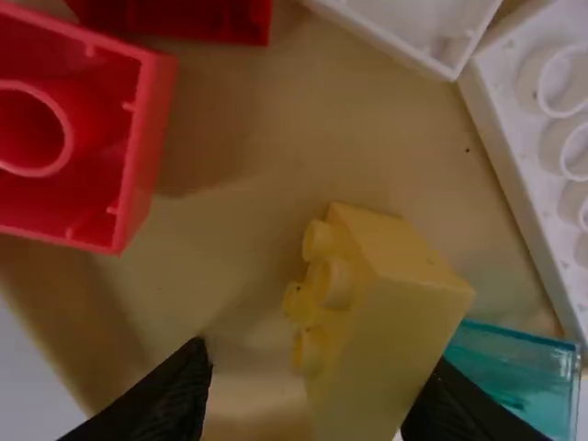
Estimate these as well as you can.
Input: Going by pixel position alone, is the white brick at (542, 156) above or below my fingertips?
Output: In the picture, the white brick at (542, 156) is above the fingertips.
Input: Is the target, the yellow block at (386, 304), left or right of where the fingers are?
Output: From what I can see, right.
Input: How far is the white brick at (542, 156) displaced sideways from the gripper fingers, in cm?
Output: Probably 4.8 cm to the right.
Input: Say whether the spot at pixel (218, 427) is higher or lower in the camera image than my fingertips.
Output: The spot at pixel (218, 427) is lower in the camera image.
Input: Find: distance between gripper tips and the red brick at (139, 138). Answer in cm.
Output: 6.8 cm in a straight line.
